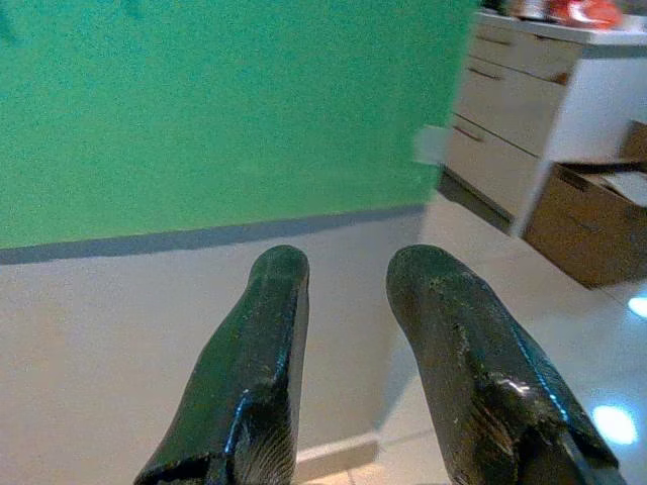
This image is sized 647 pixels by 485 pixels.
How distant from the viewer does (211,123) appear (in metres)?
0.37

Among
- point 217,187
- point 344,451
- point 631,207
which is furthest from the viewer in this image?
point 631,207

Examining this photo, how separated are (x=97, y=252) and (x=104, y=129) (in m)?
0.14

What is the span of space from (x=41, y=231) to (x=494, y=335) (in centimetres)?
43.9

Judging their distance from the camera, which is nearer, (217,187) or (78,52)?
(78,52)

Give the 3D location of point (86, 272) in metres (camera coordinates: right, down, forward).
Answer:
(-0.252, 0.033, 0.432)

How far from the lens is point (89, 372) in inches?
20.10

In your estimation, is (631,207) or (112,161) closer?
(112,161)

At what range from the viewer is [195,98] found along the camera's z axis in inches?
14.09

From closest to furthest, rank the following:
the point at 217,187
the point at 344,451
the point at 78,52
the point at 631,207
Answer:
the point at 78,52, the point at 217,187, the point at 344,451, the point at 631,207

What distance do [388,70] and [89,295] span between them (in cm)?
39.6

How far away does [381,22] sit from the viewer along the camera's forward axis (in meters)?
0.37

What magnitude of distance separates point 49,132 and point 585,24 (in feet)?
4.63

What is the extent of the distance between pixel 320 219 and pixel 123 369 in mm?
319

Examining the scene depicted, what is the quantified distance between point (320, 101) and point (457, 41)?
5.79 inches

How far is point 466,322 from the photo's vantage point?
0.07 meters

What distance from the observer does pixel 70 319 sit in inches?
18.09

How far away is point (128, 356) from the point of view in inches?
20.19

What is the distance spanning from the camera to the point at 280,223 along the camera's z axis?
463 mm

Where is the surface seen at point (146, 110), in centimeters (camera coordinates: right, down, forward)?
(-15.4, -11.3, 35.2)

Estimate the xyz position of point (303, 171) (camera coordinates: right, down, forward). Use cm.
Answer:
(-2.1, -7.3, 42.9)

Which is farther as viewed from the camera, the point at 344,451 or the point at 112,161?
the point at 344,451

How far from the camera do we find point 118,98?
1.118 ft
